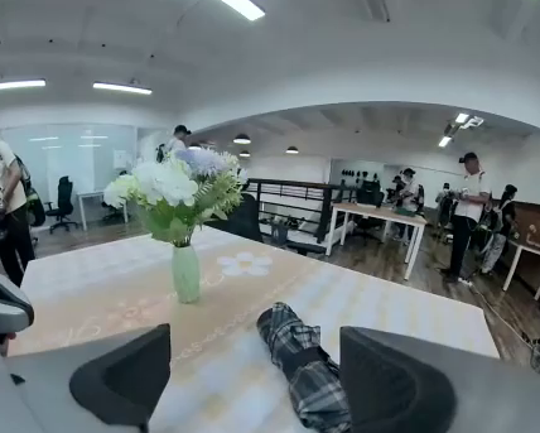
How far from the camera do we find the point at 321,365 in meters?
0.188

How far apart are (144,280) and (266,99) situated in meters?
3.533

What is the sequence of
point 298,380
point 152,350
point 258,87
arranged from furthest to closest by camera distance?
point 258,87 > point 298,380 > point 152,350

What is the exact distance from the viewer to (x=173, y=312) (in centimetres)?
32.5

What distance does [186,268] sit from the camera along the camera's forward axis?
0.348 metres

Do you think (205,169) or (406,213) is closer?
(205,169)

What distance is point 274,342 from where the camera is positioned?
0.241 metres

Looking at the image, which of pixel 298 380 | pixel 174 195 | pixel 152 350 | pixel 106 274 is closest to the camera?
pixel 152 350

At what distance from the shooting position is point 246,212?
4.290 ft

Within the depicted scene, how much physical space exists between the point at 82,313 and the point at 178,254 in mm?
248

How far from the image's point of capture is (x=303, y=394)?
0.532 feet

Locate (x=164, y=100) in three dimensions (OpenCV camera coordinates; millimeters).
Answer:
(-2782, -3240, 4365)

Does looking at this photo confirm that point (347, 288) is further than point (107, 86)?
No

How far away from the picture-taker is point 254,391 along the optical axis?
195mm

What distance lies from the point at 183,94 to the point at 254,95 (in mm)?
2629

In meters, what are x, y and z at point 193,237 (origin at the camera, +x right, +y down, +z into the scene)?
(-0.326, 0.090, 0.771)

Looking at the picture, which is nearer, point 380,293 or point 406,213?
point 380,293

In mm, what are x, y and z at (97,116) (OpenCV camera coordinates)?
(-4028, -2511, 3282)

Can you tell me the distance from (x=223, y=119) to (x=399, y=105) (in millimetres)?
3184

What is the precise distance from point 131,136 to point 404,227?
7.042 m

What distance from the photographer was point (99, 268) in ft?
1.410

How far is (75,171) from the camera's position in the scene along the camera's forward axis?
3.091 m

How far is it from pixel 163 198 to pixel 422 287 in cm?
287.3
